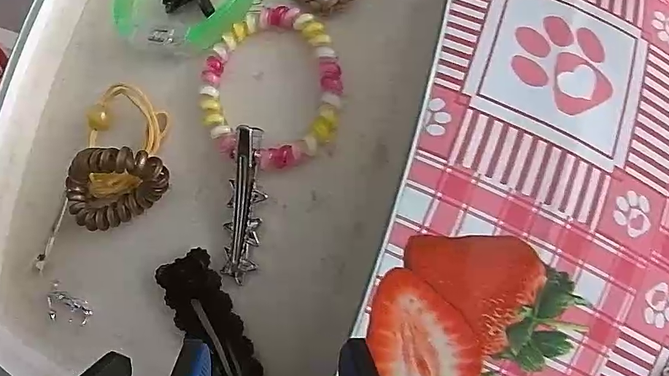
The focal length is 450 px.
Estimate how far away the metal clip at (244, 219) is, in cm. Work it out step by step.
True size: about 6.2 cm
Edges: (236, 282), (256, 128)
Apparent size = sqrt((256 - 236)^2 + (282 - 128)^2) = 155 px
Distance from the camera = focal length * true size / apparent size = 450 * 6.2 / 155 = 18.0 cm
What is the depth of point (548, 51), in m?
0.15
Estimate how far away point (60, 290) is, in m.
0.22
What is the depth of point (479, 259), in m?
0.16
